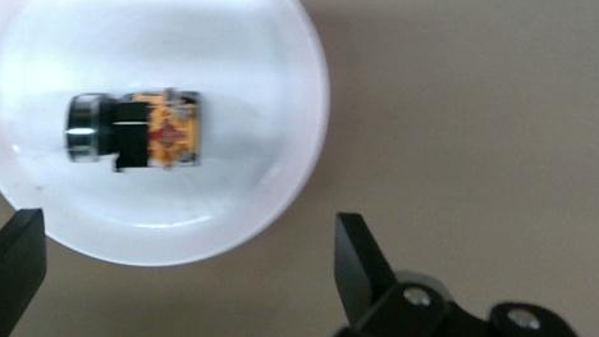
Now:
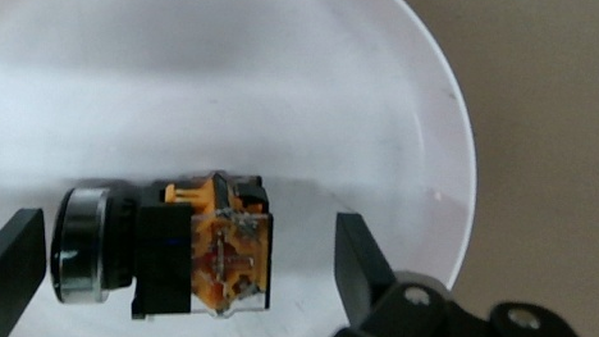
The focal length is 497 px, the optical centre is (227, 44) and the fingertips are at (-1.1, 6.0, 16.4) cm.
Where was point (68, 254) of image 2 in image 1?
[76, 130]
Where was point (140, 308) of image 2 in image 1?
[119, 164]
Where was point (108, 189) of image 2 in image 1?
[100, 95]
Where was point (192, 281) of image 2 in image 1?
[149, 146]
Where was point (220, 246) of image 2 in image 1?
[167, 126]
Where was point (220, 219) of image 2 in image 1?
[168, 108]
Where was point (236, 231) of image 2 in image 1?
[178, 116]
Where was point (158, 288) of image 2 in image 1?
[129, 151]
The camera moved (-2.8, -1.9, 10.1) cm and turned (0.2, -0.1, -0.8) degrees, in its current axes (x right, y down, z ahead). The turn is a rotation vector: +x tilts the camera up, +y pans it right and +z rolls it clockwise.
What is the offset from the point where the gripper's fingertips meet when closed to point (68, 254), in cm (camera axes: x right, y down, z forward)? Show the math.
In image 1: (76, 130)
Lens distortion: small
Without the rotation = (76, 130) rotated by (-0.2, 0.1, 0.8) degrees = (76, 130)
Parallax in y = 130 - 254 = -124 px
Pixels from centre = 130 - 44 = 86 px
Depth = (focal length * move down - pixels from centre * move ahead) / parallax = (497 * (-1.9) - 86 * 10.1) / (-124) = (-944.3 - 868.6) / (-124) = -1812.9 / (-124) = 14.6 cm
Right of the camera = (x - centre x) * depth / focal length = (68 - 227) * 14.6 / 497 = -4.7 cm
Down from the camera = (y - centre y) * depth / focal length = (254 - 44) * 14.6 / 497 = 6.2 cm
Offset = (right, down, depth) - fingertips = (-4.7, 6.2, 14.6) - (-1.1, 6.0, 16.4) = (-3.6, 0.2, -1.8) cm
Between the fingers? maybe
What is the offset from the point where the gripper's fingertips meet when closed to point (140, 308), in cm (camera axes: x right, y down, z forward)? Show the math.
In image 1: (119, 164)
Lens distortion: small
Without the rotation = (119, 164) rotated by (-0.2, 0.1, 0.8) degrees = (118, 164)
Parallax in y = 164 - 308 = -144 px
Pixels from centre = 164 - 44 = 120 px
Depth = (focal length * move down - pixels from centre * move ahead) / parallax = (497 * (-1.9) - 120 * 10.1) / (-144) = (-944.3 - 1212) / (-144) = -2156.3 / (-144) = 15.0 cm
Right of the camera = (x - centre x) * depth / focal length = (140 - 227) * 15.0 / 497 = -2.6 cm
Down from the camera = (y - centre y) * depth / focal length = (308 - 44) * 15.0 / 497 = 8.0 cm
Offset = (right, down, depth) - fingertips = (-2.6, 8.0, 15.0) - (-1.1, 6.0, 16.4) = (-1.5, 2.0, -1.4) cm
Between the fingers? no
